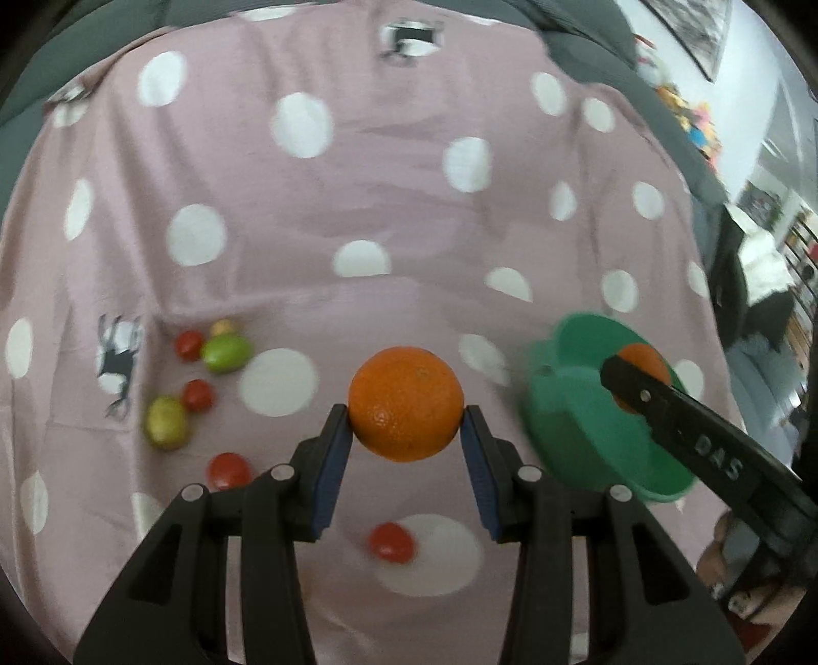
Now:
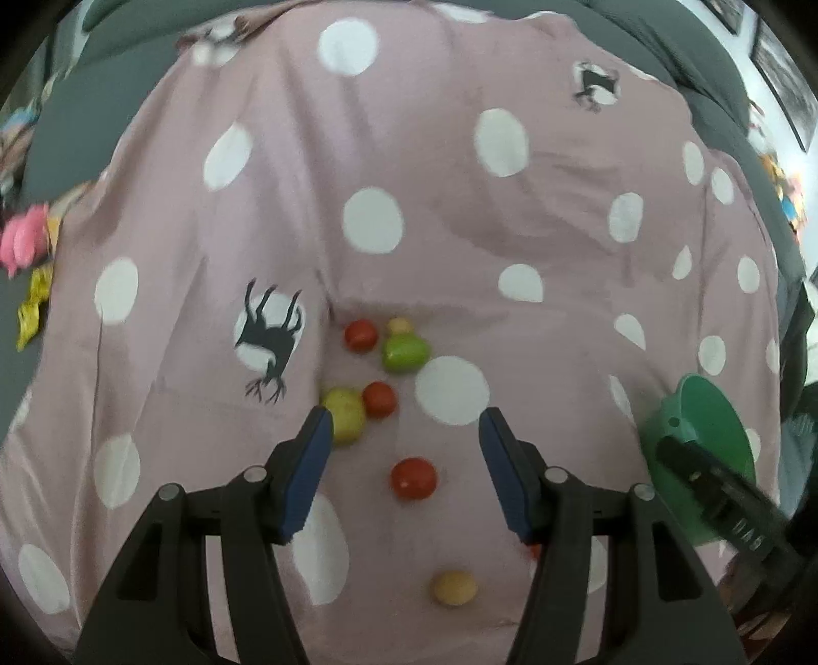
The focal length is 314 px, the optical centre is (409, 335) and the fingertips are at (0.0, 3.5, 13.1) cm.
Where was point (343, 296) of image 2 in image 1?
[171, 311]
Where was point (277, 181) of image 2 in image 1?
[113, 220]
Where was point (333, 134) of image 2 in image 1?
[152, 164]
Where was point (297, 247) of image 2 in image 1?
[133, 276]
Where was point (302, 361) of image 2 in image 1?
[137, 379]
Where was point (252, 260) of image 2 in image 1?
[101, 297]
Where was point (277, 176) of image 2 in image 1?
[112, 215]
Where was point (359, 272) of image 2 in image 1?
[186, 286]
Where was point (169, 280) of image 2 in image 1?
[51, 329]
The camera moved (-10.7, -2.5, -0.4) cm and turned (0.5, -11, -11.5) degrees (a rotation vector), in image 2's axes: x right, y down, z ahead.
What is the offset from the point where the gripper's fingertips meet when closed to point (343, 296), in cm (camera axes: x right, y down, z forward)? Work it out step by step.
Match in image 1: (171, 311)
Lens distortion: too large to triangulate
Estimated depth ≈ 27.0 cm
Right of the camera = (x − centre x) × depth / focal length = (343 − 409) × 27.0 / 314 = -5.7 cm
Down from the camera = (y − centre y) × depth / focal length = (296 − 335) × 27.0 / 314 = -3.4 cm
Offset = (right, down, depth) − fingertips = (-5.7, -3.4, 27.0) − (0.0, 3.5, 13.1) = (-5.7, -6.9, 13.9) cm
Between the fingers? no
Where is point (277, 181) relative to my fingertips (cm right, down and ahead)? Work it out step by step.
Match in image 1: (113, 220)
Lens distortion: too large to triangulate
Estimated depth ≈ 25.0 cm
Right of the camera ≈ -12.3 cm
Down from the camera ≈ -14.4 cm
Offset = (right, down, depth) − fingertips = (-12.3, -14.4, 25.0) − (0.0, 3.5, 13.1) = (-12.3, -17.9, 11.9) cm
Between the fingers? no
